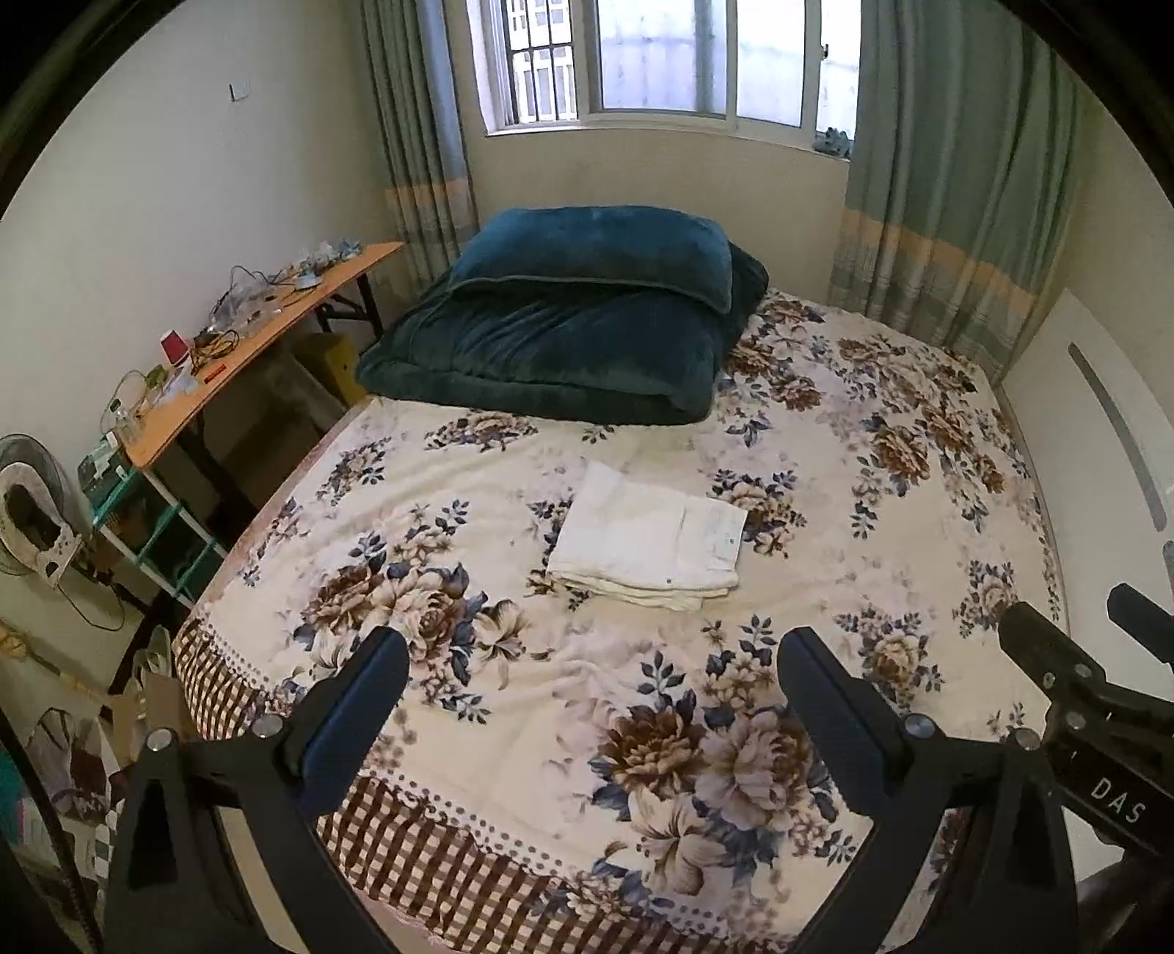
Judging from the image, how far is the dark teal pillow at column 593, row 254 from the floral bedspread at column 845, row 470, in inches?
My estimate is 27.9 inches.
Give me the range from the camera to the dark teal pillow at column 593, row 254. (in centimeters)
90.1 centimeters.
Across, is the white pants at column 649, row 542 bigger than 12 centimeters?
Yep
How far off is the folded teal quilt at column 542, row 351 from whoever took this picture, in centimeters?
It's about 90.0 centimeters away.
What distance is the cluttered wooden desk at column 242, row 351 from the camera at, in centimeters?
95.8 centimeters.
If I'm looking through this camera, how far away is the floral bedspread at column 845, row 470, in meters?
Around 0.799 meters.
